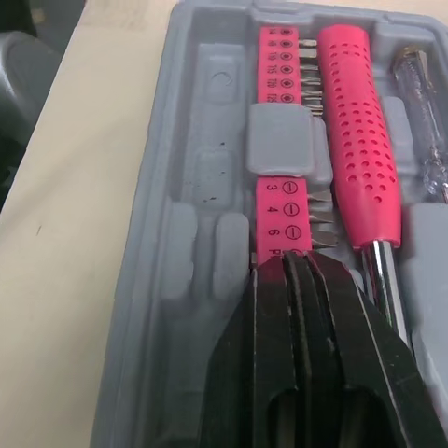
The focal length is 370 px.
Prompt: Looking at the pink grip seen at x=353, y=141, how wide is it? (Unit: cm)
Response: Somewhere near 2.1 cm.

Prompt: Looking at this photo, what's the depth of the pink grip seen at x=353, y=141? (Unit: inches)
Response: 4.9 in from the camera.

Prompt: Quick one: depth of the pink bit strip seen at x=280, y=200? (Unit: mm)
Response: Its depth is about 113 mm.

